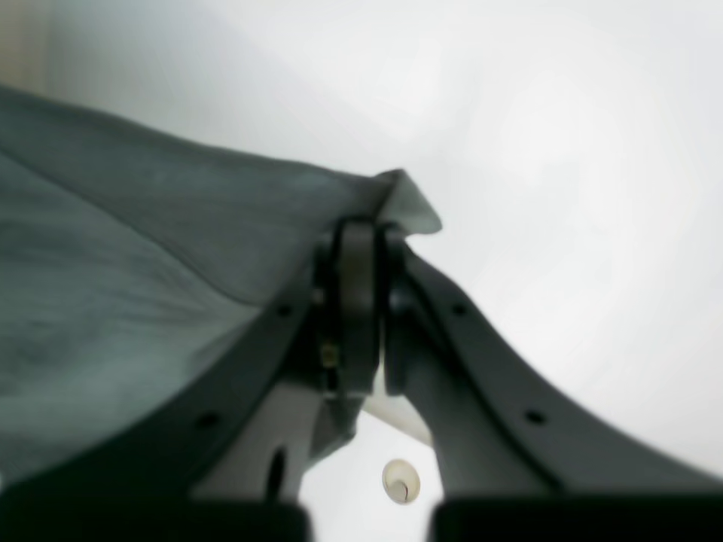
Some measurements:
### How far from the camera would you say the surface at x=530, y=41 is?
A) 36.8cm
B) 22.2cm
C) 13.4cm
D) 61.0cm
A)

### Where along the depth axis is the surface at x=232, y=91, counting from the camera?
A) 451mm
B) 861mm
A)

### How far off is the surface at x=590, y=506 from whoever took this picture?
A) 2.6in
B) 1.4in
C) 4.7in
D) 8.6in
B)

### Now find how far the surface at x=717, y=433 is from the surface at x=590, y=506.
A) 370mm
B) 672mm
B)

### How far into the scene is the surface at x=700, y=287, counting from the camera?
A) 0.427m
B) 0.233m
A)

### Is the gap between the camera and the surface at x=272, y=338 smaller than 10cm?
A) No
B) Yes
B)

